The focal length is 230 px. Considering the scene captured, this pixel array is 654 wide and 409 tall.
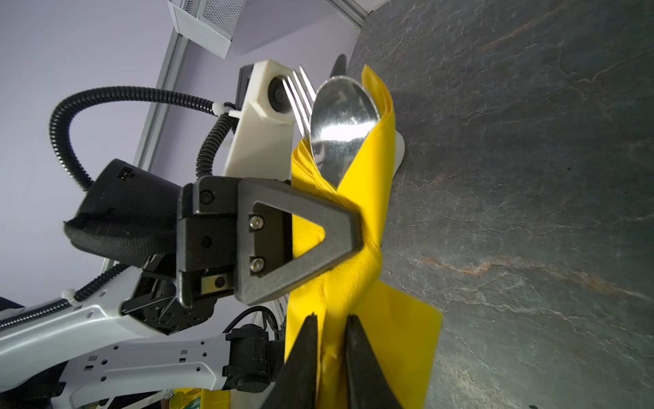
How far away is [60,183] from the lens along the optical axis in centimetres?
48.3

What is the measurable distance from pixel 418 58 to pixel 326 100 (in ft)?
1.276

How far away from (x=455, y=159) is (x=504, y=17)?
174 millimetres

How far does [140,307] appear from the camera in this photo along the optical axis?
0.216 m

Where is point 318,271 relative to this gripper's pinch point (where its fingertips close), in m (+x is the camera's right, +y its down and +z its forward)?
(-0.004, -0.020, 0.006)

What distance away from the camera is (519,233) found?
0.216 metres

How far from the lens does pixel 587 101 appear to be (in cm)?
20.0

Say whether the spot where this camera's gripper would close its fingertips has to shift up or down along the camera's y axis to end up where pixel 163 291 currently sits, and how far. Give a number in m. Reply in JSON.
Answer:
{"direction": "down", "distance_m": 0.034}

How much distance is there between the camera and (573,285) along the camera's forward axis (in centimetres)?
17.8

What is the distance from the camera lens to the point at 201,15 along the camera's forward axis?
39.3cm

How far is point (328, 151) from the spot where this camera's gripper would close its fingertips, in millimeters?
70

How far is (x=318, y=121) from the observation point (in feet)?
0.343

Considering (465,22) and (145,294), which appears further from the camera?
(465,22)

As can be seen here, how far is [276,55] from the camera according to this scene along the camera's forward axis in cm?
60.7

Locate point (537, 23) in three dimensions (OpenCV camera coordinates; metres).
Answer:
(0.227, -0.179, 0.252)

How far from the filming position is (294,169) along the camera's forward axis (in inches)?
4.94

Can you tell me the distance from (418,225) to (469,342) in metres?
0.131

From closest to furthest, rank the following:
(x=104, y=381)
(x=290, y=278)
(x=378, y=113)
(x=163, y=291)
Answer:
1. (x=378, y=113)
2. (x=290, y=278)
3. (x=163, y=291)
4. (x=104, y=381)

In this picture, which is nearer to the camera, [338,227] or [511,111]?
[338,227]

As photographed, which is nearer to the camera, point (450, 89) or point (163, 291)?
point (163, 291)

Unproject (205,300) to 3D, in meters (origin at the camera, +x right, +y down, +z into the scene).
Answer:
(-0.071, 0.055, 0.130)

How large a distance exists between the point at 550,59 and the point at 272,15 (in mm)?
597

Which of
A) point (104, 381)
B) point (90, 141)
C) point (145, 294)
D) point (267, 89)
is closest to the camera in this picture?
point (267, 89)

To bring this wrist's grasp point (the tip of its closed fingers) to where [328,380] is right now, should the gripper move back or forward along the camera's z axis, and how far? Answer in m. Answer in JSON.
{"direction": "back", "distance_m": 0.017}

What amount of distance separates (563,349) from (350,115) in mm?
233

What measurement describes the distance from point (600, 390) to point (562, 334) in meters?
0.032

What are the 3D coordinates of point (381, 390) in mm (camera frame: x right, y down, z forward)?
(13, 46, 59)
